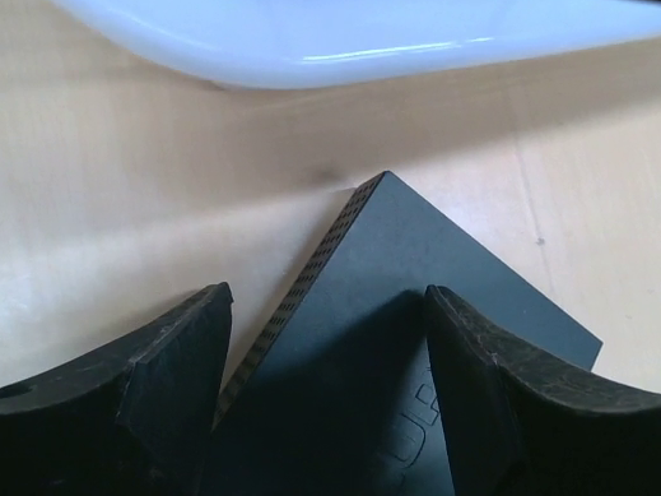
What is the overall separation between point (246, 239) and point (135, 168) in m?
0.039

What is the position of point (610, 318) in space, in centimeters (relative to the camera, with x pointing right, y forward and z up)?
(11.8, 20.4, -2.9)

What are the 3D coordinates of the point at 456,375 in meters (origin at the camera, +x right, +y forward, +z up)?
(0.028, 0.112, -0.029)

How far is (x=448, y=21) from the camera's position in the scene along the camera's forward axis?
0.068m

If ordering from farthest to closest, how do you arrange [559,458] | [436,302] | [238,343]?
[238,343] → [436,302] → [559,458]

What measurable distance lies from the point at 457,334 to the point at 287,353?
50 millimetres

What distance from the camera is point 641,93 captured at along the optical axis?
0.730 feet

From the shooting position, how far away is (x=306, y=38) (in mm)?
61

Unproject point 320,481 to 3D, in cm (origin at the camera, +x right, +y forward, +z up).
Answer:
(-0.3, 13.7, -6.4)

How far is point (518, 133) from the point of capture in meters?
0.198

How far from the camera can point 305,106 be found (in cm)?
17.1

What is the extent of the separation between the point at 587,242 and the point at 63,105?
7.83 inches

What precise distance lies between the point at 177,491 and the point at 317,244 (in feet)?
0.282

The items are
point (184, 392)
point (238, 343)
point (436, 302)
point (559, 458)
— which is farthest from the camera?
point (238, 343)

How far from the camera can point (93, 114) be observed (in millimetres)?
150

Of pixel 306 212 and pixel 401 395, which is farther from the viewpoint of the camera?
pixel 306 212

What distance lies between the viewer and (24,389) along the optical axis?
77 millimetres

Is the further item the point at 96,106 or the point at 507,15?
the point at 96,106

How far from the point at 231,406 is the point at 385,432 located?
45mm

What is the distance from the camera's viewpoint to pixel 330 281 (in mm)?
143

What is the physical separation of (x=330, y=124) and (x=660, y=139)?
162mm

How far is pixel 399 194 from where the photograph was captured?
0.154 metres

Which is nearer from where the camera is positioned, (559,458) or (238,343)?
(559,458)
